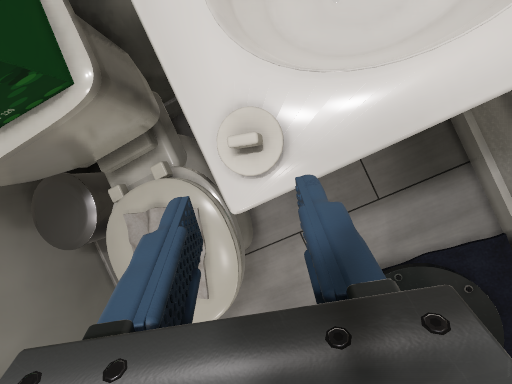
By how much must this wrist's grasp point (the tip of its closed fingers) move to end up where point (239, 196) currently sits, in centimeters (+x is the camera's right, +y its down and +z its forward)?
(-1.1, -0.5, 12.9)

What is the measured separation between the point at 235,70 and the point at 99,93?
11.72 inches

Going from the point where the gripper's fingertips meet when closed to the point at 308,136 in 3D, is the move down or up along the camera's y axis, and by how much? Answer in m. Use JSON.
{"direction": "up", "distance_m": 0.057}

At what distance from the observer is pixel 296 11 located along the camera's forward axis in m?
0.353

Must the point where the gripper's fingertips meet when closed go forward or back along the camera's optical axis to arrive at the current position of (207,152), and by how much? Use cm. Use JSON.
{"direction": "forward", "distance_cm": 13.2}

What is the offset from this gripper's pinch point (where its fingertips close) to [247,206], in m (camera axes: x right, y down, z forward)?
(-0.003, 0.004, 0.129)

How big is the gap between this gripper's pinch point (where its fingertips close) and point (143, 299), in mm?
73

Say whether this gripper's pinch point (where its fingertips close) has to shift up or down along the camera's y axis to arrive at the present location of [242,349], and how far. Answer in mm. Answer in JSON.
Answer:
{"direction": "down", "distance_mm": 21}

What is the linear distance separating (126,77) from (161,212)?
332 mm

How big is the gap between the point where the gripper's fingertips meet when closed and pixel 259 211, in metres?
1.024

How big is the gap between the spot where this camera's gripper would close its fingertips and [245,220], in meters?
0.990

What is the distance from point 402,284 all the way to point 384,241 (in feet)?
0.500

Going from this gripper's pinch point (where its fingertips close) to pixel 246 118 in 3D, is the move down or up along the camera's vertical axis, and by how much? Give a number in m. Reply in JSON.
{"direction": "up", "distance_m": 0.072}

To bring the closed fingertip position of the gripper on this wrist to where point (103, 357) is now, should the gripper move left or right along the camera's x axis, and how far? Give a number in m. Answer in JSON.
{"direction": "left", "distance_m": 0.027}

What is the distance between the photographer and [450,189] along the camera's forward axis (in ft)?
3.362

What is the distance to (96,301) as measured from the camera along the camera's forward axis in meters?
1.087

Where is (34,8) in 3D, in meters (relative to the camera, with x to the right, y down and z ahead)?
(-0.293, -0.243, 0.405)

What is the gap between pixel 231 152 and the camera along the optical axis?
26.9 centimetres

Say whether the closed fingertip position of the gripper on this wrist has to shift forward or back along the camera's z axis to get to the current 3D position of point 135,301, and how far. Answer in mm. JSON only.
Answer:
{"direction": "back", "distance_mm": 65}

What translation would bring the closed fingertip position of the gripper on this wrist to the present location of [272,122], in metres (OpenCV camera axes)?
(0.018, -0.068, 0.105)
